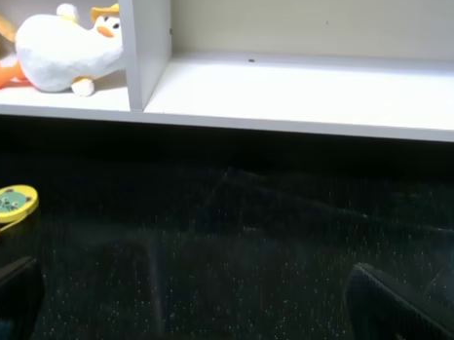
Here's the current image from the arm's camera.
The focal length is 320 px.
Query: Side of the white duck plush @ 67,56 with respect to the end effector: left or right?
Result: Left, I think.
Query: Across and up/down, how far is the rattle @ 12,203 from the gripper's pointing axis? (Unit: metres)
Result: In the end effector's frame, pointing the fingers straight at the rattle @ 12,203 calls for a shift of 0.187 m to the left and 0.108 m down.
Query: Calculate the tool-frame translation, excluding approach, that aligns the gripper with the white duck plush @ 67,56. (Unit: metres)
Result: Shift 0.128 m to the left and 0.023 m up.
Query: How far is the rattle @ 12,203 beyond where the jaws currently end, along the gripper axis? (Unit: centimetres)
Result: 18.7 cm forward.
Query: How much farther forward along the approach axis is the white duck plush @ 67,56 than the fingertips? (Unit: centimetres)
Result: 24.7 cm ahead.
